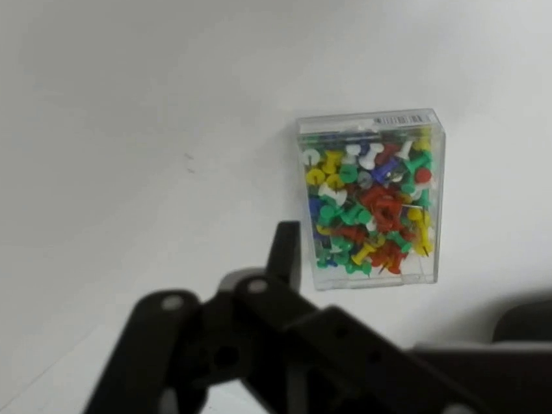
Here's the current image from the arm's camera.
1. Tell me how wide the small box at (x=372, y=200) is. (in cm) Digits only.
6.6
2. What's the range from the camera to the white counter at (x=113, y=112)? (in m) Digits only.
0.227
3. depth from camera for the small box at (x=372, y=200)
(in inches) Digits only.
9.1
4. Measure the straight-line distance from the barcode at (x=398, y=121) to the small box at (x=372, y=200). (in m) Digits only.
0.040
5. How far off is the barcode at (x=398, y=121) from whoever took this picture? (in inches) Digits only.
8.7
